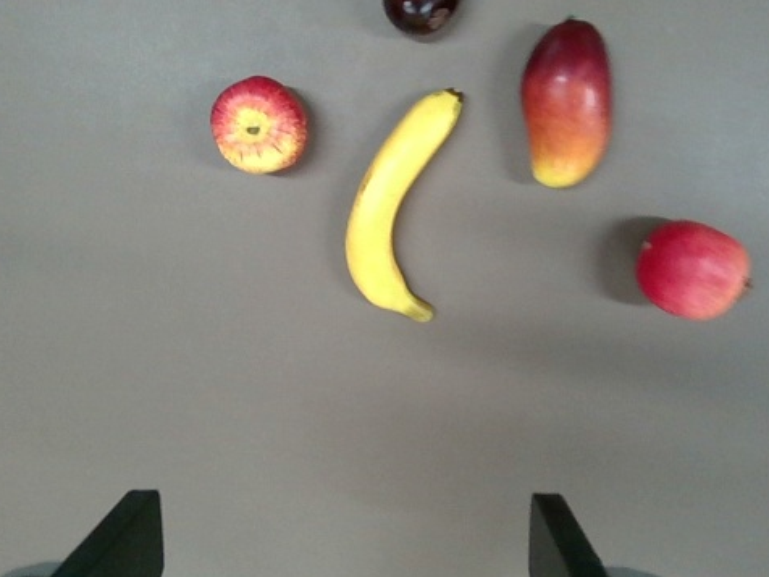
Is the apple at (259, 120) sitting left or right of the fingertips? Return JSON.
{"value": "left"}
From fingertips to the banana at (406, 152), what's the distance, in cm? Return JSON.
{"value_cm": 36.3}
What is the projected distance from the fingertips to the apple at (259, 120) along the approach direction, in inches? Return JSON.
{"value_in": 12.3}
